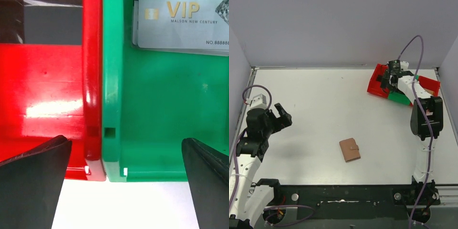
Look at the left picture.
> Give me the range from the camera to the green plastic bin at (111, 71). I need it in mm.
roughly 110 millimetres
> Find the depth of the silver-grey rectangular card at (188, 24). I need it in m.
roughly 0.164 metres
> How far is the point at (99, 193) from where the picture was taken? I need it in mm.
roughly 213 millimetres
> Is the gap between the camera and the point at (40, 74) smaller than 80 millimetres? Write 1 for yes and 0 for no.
0
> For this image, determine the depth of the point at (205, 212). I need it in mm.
roughly 99 millimetres
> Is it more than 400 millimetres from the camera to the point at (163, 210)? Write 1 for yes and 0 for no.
0
